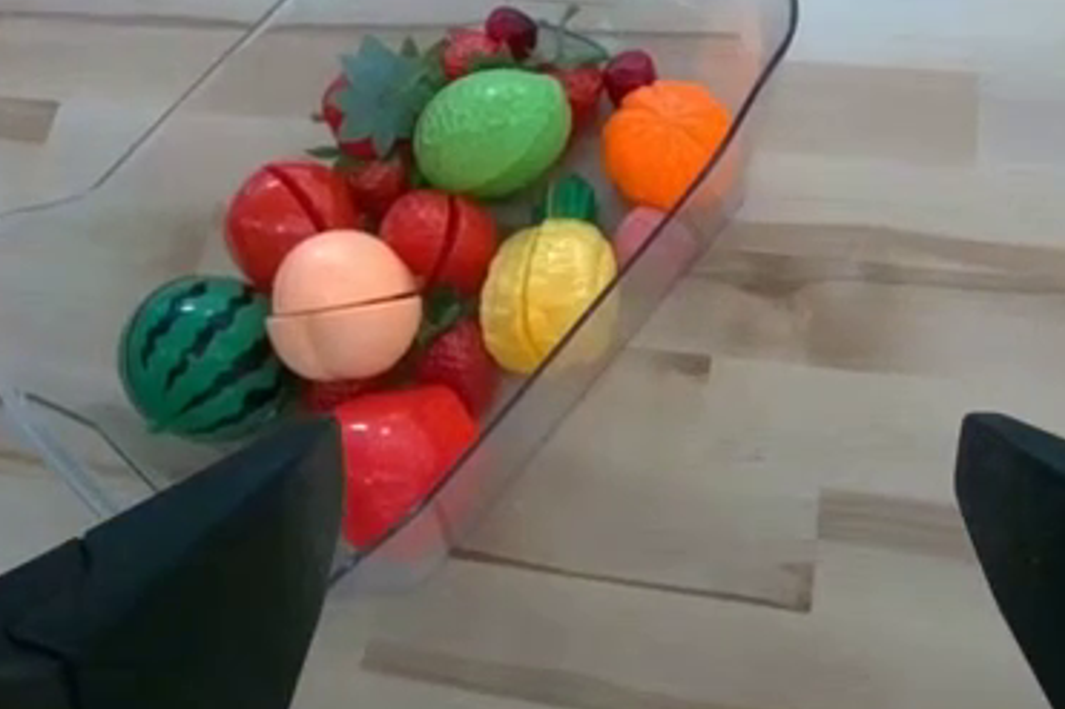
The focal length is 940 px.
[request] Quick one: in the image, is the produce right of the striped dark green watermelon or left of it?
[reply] right
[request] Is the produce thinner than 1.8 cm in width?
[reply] no
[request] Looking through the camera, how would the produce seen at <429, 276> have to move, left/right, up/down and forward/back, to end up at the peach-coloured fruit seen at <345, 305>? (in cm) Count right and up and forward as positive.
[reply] (-2.2, -1.0, -3.2)
